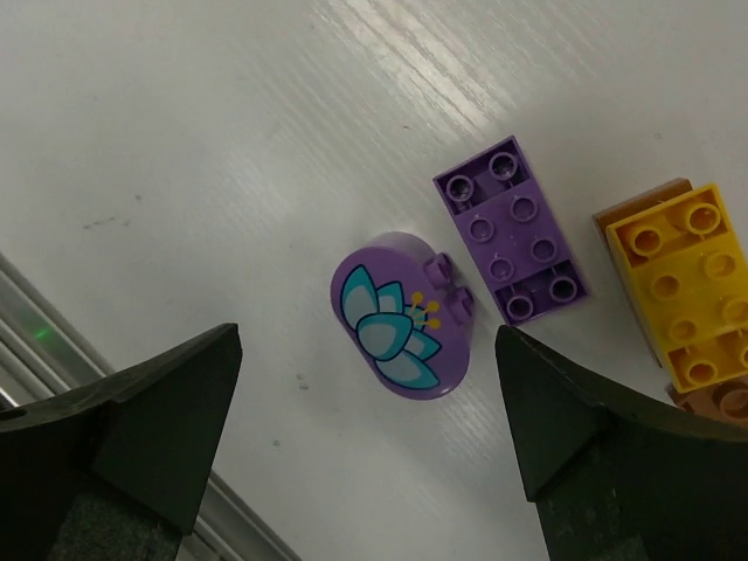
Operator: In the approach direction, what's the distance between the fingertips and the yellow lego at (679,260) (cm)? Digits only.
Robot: 1.5
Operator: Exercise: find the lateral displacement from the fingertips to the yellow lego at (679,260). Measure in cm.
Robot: right 9.8
